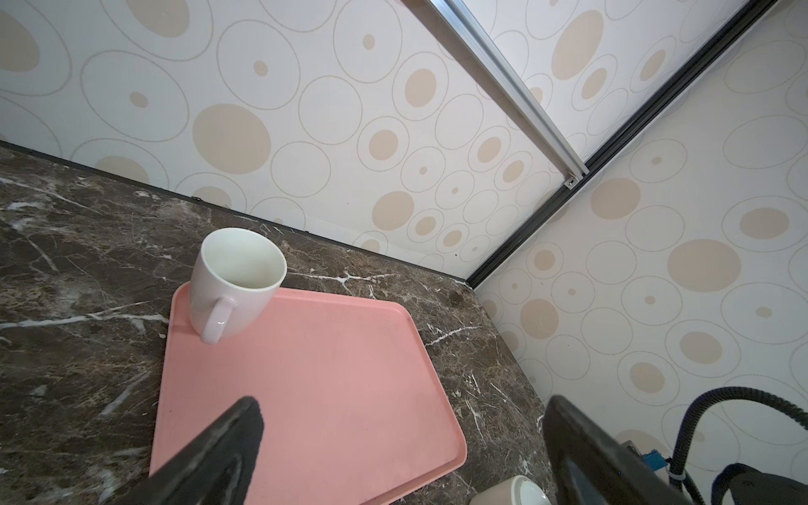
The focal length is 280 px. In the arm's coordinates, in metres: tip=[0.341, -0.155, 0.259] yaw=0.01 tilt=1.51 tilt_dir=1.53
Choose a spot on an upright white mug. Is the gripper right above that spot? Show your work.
Upright white mug: at (238, 270)
Where the gripper would land: below the image
Error right in the image ~ -0.093 m
Error up in the image ~ 0.222 m
Image right, in the arm's axes = (cos(yaw), sin(yaw)) = (cos(0.01), sin(0.01)) = (1.000, 0.010)
Image up, in the arm's axes = (-sin(yaw), cos(yaw)) = (-0.010, 1.000)
Move = error right * image right + error up * image up = -0.093 * (1.000, 0.010) + 0.222 * (-0.010, 1.000) = (-0.095, 0.221) m
Goal = tip + move = (0.341, -0.155) + (-0.095, 0.221) = (0.246, 0.066) m
Distance to move = sqrt((-0.095)**2 + 0.221**2) = 0.241 m
Lined up (within 0.02 m)? 0.241 >= 0.02, so no
